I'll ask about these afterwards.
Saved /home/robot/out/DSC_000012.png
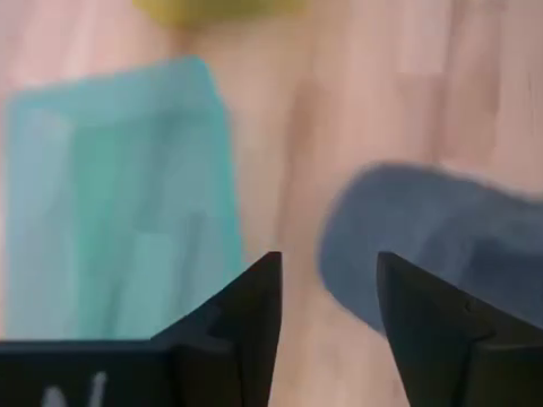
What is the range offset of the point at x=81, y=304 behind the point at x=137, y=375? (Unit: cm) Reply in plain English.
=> Something like 33 centimetres.
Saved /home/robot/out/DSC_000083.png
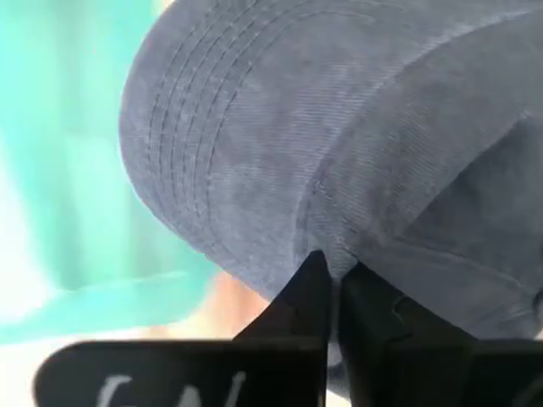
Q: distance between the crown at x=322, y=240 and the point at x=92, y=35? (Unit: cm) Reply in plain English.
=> roughly 25 centimetres
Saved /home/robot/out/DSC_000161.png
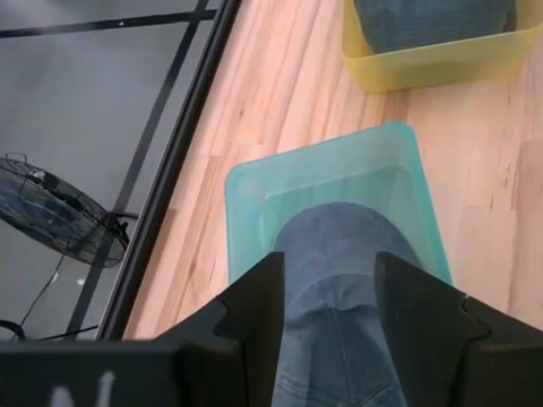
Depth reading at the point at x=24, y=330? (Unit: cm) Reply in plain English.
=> Depth: 170 centimetres.
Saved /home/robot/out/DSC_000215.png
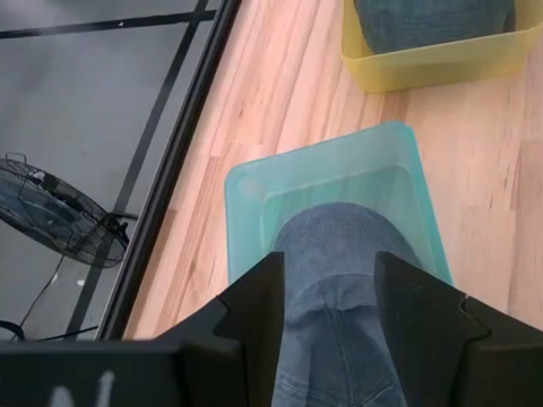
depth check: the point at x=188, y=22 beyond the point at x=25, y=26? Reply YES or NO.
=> NO
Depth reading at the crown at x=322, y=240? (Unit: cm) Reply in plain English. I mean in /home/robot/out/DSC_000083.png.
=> The depth is 10 centimetres.
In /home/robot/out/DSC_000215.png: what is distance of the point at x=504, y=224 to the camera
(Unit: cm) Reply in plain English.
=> 32 centimetres from the camera.
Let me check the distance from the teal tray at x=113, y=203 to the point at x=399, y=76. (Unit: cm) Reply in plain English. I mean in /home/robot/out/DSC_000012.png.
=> It's about 31 centimetres.
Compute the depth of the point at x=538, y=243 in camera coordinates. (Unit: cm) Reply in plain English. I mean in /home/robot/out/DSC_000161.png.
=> Depth: 30 centimetres.
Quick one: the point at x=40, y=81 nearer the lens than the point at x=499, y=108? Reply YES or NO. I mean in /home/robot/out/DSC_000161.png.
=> NO
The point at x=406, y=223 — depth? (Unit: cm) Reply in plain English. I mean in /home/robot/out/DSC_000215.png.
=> Estimated at 36 centimetres.
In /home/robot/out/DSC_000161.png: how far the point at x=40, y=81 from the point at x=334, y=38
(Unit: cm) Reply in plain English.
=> That's roughly 258 centimetres.
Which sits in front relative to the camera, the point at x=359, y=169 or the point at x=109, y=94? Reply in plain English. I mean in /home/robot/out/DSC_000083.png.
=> The point at x=359, y=169, I think.
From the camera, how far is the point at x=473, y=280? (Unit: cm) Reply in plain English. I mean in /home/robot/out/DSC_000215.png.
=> The point at x=473, y=280 sits about 32 centimetres away.
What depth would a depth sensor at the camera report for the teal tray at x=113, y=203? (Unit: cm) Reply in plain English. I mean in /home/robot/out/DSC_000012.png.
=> The depth is 38 centimetres.
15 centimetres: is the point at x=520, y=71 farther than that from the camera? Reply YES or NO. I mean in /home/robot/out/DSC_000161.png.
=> YES
